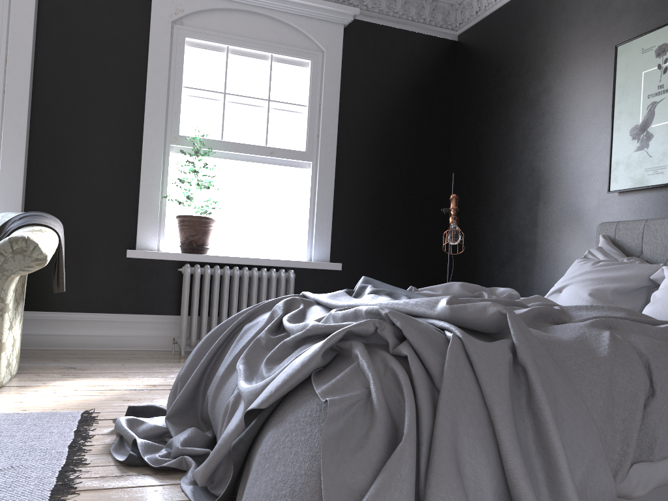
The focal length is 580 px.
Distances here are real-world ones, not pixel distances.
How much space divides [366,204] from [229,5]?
7.63 feet

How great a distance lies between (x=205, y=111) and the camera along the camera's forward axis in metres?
5.43

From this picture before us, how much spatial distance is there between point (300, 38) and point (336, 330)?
4527 millimetres

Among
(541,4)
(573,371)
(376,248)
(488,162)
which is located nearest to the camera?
(573,371)

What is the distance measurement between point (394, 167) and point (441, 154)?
595 mm

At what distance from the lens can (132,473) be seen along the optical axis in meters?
2.27

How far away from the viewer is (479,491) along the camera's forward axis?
57.4 inches

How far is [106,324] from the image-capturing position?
5.21 m

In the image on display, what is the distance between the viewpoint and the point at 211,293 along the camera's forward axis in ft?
17.6

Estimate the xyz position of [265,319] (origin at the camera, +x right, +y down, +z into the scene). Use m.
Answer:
(-0.33, 0.27, 2.77)

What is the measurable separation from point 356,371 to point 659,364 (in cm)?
112

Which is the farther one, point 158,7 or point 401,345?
point 158,7

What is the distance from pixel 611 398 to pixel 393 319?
29.6 inches

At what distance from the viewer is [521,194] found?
5.20 metres

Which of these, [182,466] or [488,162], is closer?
[182,466]

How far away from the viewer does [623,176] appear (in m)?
4.06

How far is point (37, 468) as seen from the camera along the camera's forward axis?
2.24 metres

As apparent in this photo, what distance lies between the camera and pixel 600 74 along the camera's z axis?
4400 mm

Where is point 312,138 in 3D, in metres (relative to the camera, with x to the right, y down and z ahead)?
(-0.21, -1.23, 5.76)

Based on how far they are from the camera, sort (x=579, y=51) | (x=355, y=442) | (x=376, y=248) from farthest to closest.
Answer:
(x=376, y=248), (x=579, y=51), (x=355, y=442)

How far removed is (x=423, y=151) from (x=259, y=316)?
394 cm

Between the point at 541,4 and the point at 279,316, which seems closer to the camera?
the point at 279,316

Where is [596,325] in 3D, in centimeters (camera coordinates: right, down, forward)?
(101, 25, 223)
